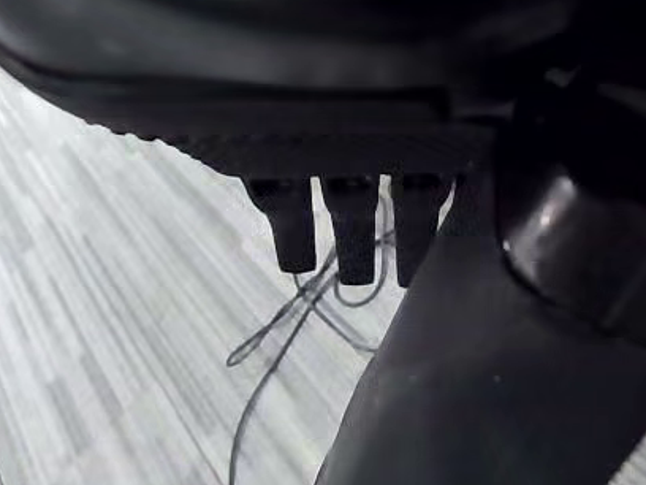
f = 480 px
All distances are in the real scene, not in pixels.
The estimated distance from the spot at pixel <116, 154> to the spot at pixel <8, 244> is 0.307 m.
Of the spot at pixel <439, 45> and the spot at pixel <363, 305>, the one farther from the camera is the spot at pixel <363, 305>.
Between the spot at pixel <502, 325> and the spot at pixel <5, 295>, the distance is 1.231 m.
